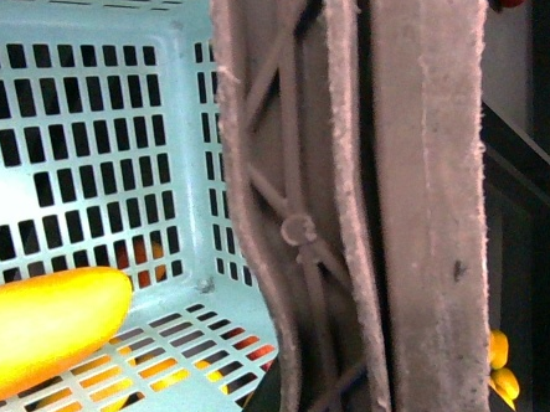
**what is distance of pixel <114, 307> to the camera**
~0.304 metres.

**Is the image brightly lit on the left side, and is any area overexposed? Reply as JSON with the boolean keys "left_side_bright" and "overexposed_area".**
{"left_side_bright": true, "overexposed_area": true}

**If I'm looking through this camera, how far away is pixel <445, 156>?**
~0.067 metres.

**checking depth order, pixel <450, 204> or the point seen at <19, 335> nearer the camera?**
Pixel <450, 204>.

**which one closer to camera, pixel <37, 252> or pixel <227, 61>?**
Pixel <227, 61>.

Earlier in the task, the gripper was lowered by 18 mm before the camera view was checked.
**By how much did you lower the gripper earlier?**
18 mm

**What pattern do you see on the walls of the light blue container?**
A grid of rectangular holes

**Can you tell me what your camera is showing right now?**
A worn, brownish-grey ribbed part fills much of the view in front of a light blue plastic basket with a smooth yellow object inside, and more yellow and red items are visible beyond it.

